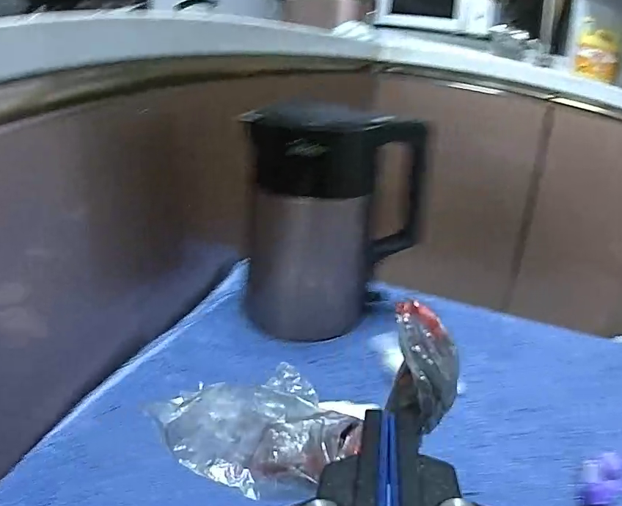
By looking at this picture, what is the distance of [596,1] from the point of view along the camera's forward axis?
45.93 inches

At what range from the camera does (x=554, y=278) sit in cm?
109.3

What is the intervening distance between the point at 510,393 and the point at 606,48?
4.504 feet

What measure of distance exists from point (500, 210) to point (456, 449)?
0.88m

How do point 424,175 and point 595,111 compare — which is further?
point 595,111

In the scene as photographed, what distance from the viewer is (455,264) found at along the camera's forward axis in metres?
1.20

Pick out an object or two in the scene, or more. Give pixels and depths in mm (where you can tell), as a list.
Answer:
- clear plastic wrapper [425, 367]
- blue towel [103, 470]: 316 mm

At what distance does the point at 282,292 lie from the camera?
1.595 feet

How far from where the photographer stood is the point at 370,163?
0.46m

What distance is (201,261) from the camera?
576 millimetres

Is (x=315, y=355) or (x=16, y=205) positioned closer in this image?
(x=16, y=205)

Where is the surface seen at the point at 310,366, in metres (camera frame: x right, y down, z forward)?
(-0.002, 0.116, 0.454)

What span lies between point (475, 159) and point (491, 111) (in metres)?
0.13

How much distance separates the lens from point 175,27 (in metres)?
0.41

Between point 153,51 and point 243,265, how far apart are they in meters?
0.34

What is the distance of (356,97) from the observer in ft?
3.29

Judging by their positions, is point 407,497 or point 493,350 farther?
point 493,350

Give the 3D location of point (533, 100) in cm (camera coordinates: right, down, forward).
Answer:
(52.3, -38.7, 95.9)
